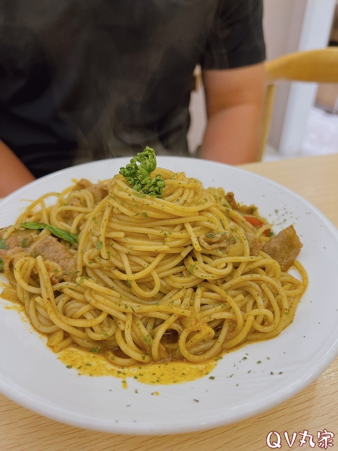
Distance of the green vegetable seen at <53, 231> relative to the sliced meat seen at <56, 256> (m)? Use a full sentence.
The sliced meat seen at <56, 256> and the green vegetable seen at <53, 231> are 0.029 metres apart.
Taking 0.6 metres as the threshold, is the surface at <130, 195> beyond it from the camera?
no
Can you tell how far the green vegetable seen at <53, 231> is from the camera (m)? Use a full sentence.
In this image, the depth of the green vegetable seen at <53, 231> is roughly 0.386 metres.
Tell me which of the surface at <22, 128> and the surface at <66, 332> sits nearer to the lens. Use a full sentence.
Checking the surface at <22, 128> against the surface at <66, 332>, the one with less depth is the surface at <66, 332>.
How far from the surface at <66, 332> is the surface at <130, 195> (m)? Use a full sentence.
Measured point to point, the surface at <130, 195> and the surface at <66, 332> are 0.101 metres apart.
